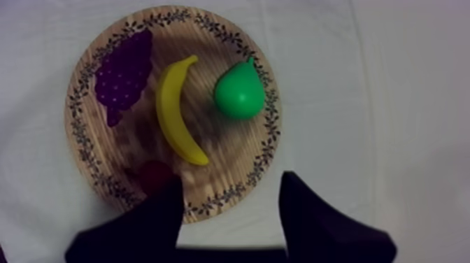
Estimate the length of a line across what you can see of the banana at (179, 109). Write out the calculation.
True size ≈ 12.6 cm
Edge pixels: (174, 63), (185, 161)
Apparent size = √((185 − 174)² + (161 − 63)²) = 99 px
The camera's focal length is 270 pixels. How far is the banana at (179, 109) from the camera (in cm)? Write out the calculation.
Depth = focal length × true size / apparent size = 270 × 12.6 / 99 = 34.4 cm
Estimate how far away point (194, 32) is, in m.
0.356
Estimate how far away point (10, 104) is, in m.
0.274
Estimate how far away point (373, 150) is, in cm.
48.1
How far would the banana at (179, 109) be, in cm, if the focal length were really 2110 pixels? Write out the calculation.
Depth = focal length × true size / apparent size = 2110 × 12.6 / 99 = 268.5 cm
